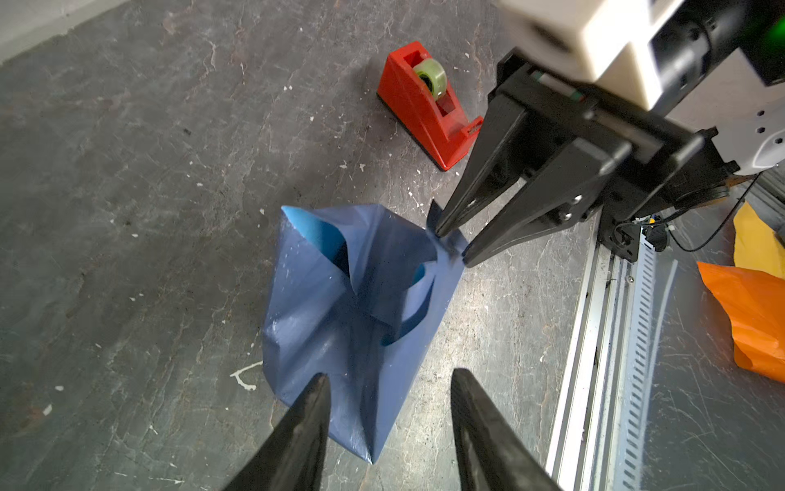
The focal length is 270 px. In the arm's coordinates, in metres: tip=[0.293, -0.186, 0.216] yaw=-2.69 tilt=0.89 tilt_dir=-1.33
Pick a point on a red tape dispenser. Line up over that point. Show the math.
Red tape dispenser: at (415, 91)
Spot straight below the gripper: (342, 368)
Gap right in the image ~ 0.068 m
Gap up in the image ~ 0.305 m
Image right, in the arm's axes = (cos(yaw), sin(yaw)) = (cos(-2.69), sin(-2.69)) = (-0.900, -0.436)
Image up, in the arm's axes = (-sin(yaw), cos(yaw)) = (0.436, -0.900)
Move = gap right * image right + gap up * image up = 0.068 * (-0.900, -0.436) + 0.305 * (0.436, -0.900) = (0.072, -0.304) m
Target = tip + move = (0.293, -0.186) + (0.072, -0.304) = (0.365, -0.490) m
Length of the move = sqrt(0.072**2 + (-0.304)**2) = 0.312 m
Lined up already (within 0.02 m)? 0.312 >= 0.02, so no
